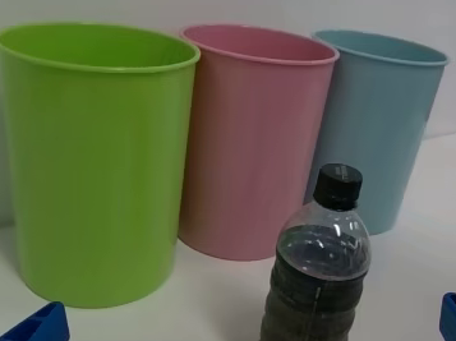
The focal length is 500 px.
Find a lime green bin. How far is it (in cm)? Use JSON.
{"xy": [93, 157], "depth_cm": 38.4}
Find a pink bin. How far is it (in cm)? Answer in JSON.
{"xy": [256, 136], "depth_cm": 48.1}
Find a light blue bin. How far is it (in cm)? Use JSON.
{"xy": [381, 123], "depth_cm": 56.2}
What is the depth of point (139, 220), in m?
0.430
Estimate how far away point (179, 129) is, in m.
0.426
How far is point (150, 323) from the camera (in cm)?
44.5
